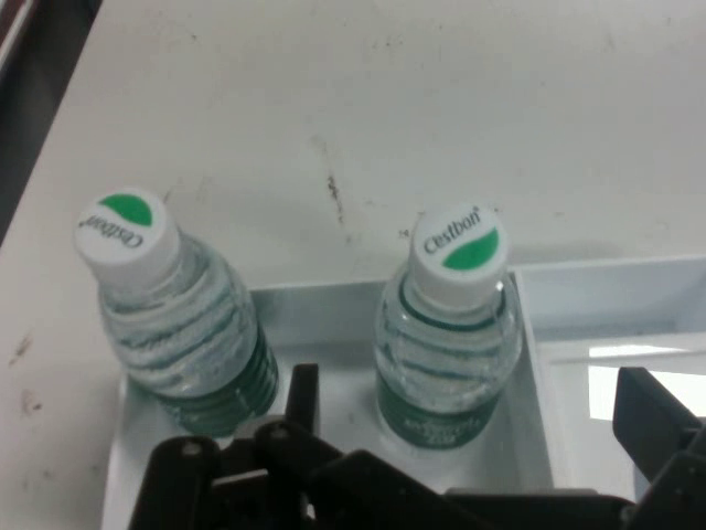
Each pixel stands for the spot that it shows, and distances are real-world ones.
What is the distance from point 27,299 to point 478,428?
0.294m

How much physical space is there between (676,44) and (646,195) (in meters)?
0.141

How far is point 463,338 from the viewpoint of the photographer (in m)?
0.249

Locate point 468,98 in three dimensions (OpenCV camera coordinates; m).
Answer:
(0.083, -0.120, 0.486)

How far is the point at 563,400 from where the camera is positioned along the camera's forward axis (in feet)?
1.232

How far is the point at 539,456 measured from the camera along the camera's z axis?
0.333 metres

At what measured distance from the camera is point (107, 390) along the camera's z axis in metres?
0.398

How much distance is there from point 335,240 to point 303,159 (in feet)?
0.231

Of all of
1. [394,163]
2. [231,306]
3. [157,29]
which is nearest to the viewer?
[231,306]

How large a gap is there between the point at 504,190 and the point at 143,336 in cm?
27.7

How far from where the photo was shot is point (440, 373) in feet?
0.873

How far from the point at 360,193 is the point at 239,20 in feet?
0.644

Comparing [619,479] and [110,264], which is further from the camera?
[619,479]

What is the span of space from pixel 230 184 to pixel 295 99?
0.086 meters

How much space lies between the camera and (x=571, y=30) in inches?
20.13

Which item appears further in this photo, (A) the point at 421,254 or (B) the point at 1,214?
(B) the point at 1,214

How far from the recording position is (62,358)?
0.410 metres

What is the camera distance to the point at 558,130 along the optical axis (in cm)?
46.8

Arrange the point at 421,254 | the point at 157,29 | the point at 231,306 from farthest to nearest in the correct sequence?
the point at 157,29, the point at 231,306, the point at 421,254

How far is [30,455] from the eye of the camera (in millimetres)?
382

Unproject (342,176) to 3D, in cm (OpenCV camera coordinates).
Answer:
(-0.8, -6.1, 46.1)

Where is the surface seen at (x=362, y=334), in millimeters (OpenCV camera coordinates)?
(5, 41, 389)

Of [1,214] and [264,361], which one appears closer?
[264,361]
